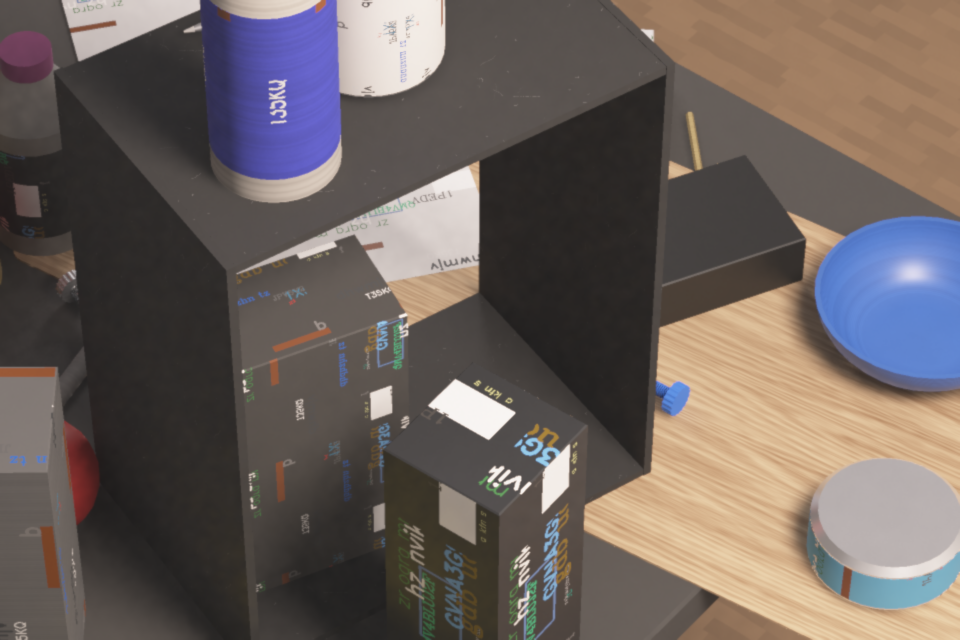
The spot at x=950, y=208 farther than the spot at x=848, y=285 by?
[A] 64 centimeters
[B] 239 centimeters
[C] 124 centimeters
C
From where this photo was taken, how far away is the spot at x=99, y=43?
[A] 225 centimeters
[B] 624 centimeters
[C] 375 centimeters
[D] 135 centimeters
A
Judging from the image, how far is the box near x=725, y=240 from the can near x=885, y=533?
[A] 7 centimeters
[B] 13 centimeters
[C] 43 centimeters
[D] 23 centimeters
D
Depth-wise, which is further back, the spot at x=545, y=452 or the box near x=725, y=240?
[A] the box near x=725, y=240
[B] the spot at x=545, y=452
A
What is the depth value of the can near x=885, y=533?
[A] 378 centimeters
[B] 194 centimeters
B
Is the spot at x=700, y=431 less than 93 centimeters from the camera?
[A] Yes
[B] No
B
